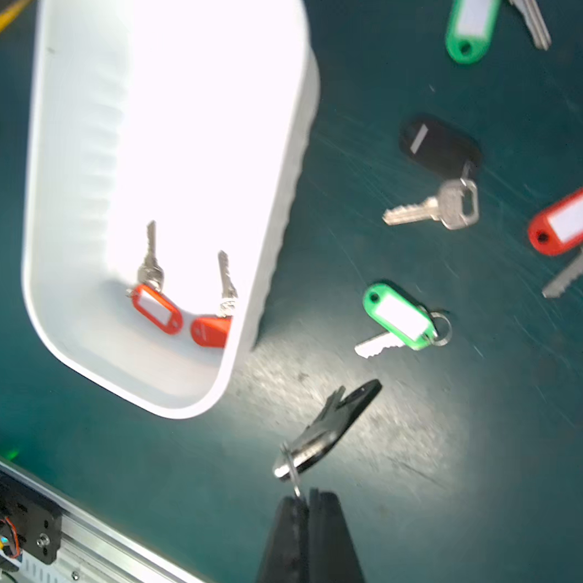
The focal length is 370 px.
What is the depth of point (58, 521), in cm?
39.1
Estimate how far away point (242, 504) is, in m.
0.313
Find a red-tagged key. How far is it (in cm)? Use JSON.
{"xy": [562, 226], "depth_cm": 20.0}
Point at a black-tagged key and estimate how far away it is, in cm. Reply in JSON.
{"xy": [433, 143], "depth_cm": 21.3}
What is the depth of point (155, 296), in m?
0.293
